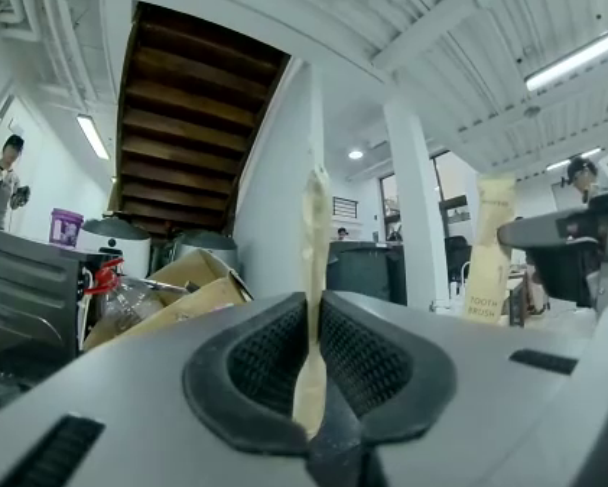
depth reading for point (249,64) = 4.3ft
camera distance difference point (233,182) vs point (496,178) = 6.6ft
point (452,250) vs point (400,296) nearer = Point (400,296)
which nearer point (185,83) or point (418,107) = Point (185,83)
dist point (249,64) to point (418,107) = 5.7ft
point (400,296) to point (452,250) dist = 3.7ft
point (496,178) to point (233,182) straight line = 7.6ft
